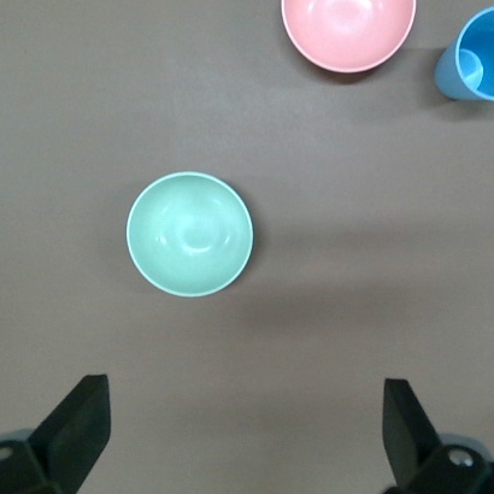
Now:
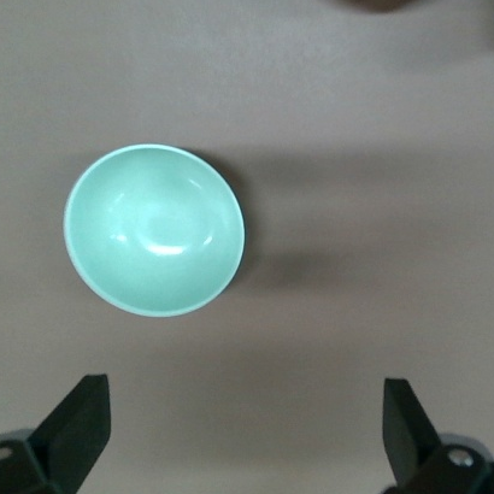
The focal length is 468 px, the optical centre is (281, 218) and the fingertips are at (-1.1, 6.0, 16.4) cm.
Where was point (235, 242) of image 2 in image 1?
[246, 243]
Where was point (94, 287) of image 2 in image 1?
[144, 275]
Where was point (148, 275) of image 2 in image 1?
[182, 267]
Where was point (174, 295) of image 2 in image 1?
[200, 281]
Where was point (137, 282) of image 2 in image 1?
[174, 272]
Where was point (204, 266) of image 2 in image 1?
[223, 260]
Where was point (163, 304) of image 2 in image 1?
[192, 287]
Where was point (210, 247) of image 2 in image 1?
[227, 247]
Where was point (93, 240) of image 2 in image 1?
[144, 241]
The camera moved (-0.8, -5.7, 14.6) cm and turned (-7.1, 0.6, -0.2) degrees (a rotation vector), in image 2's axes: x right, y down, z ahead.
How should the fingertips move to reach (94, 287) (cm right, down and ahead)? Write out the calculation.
Match in image 1: (144, 275)
Lens distortion: small
Without the rotation = (144, 275) rotated by (7.1, -0.6, 0.2) degrees = (140, 216)
Shift in y = 216 - 287 = -71 px
Pixels from centre = 216 - 218 = -2 px
Depth = (focal length * move down - pixels from centre * move ahead) / shift = (468 * (-5.7) - (-2) * 14.6) / (-71) = (-2667.6 - (-29.2)) / (-71) = -2638.4 / (-71) = 37.2 cm
Right of the camera = (x - centre x) * depth / focal length = (94 - 281) * 37.2 / 468 = -14.9 cm
Down from the camera = (y - centre y) * depth / focal length = (287 - 218) * 37.2 / 468 = 5.5 cm
Offset = (right, down, depth) - fingertips = (-14.9, 5.5, 37.2) - (-1.1, 6.0, 16.4) = (-13.8, -0.5, 20.8) cm
Between the fingers? no
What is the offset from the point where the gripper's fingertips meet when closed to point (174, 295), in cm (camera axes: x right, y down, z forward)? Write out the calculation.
Match in image 1: (200, 281)
Lens distortion: small
Without the rotation = (200, 281) rotated by (7.1, -0.6, 0.2) degrees = (196, 222)
Shift in y = 222 - 295 = -73 px
Pixels from centre = 222 - 218 = 4 px
Depth = (focal length * move down - pixels from centre * move ahead) / shift = (468 * (-5.7) - 4 * 14.6) / (-73) = (-2667.6 - 58.4) / (-73) = -2726 / (-73) = 37.3 cm
Right of the camera = (x - centre x) * depth / focal length = (174 - 281) * 37.3 / 468 = -8.5 cm
Down from the camera = (y - centre y) * depth / focal length = (295 - 218) * 37.3 / 468 = 6.1 cm
Offset = (right, down, depth) - fingertips = (-8.5, 6.1, 37.3) - (-1.1, 6.0, 16.4) = (-7.4, 0.1, 20.9) cm
Between the fingers? no
